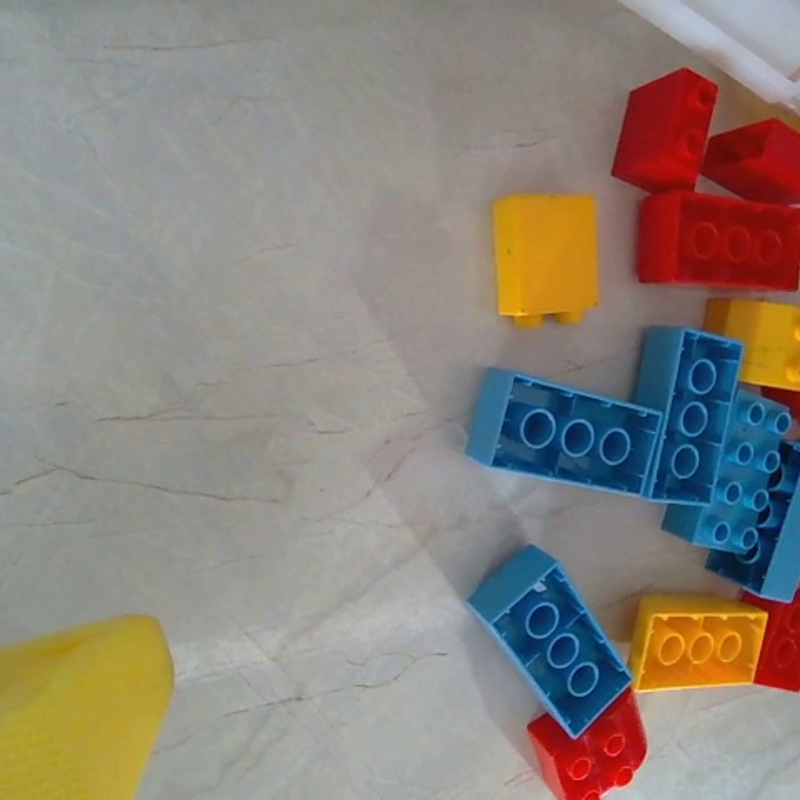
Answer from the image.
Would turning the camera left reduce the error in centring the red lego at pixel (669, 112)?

No.

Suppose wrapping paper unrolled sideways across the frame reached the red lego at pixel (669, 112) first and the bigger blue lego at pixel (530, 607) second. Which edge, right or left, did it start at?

Right.

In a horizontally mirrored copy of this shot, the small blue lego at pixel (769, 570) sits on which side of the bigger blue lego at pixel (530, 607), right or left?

Left.

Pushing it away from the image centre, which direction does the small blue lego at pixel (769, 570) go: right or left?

Right.

